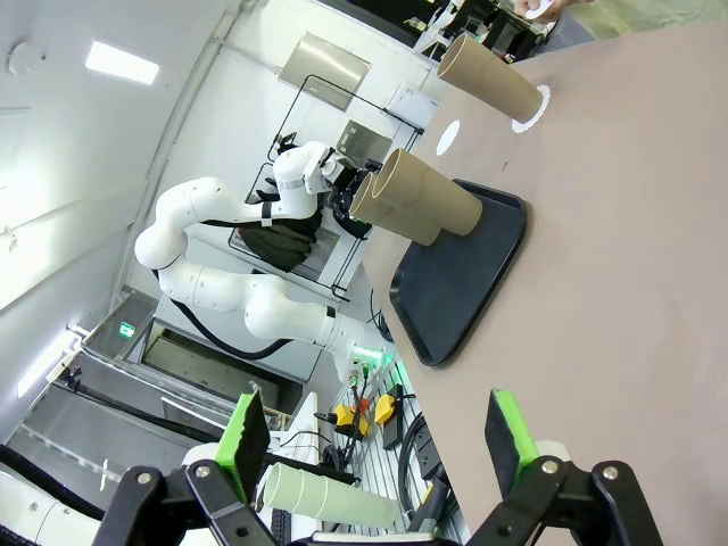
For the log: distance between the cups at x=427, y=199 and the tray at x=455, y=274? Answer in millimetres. 122 millimetres.
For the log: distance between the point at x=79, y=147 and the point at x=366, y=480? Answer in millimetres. 2901 millimetres.
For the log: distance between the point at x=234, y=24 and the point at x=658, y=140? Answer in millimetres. 4441 millimetres.
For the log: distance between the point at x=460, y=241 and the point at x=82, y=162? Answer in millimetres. 3023 millimetres.
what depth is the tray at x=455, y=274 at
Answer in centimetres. 61.6 centimetres.
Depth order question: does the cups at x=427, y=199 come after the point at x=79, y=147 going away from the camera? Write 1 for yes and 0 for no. 0
